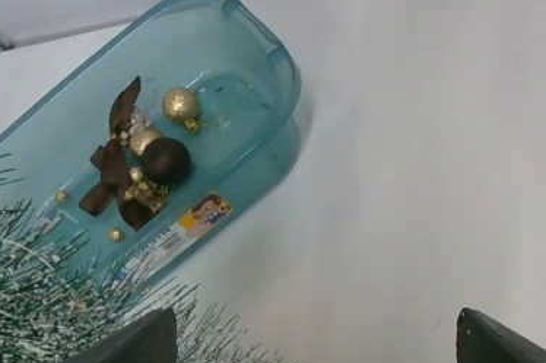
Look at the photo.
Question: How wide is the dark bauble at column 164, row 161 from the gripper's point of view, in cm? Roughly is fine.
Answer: About 5 centimeters.

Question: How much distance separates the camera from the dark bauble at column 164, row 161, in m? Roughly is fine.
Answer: About 0.54 meters.

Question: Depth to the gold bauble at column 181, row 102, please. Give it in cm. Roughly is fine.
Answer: About 58 centimeters.

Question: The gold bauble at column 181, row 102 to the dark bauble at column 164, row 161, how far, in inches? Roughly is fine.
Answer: About 3 inches.

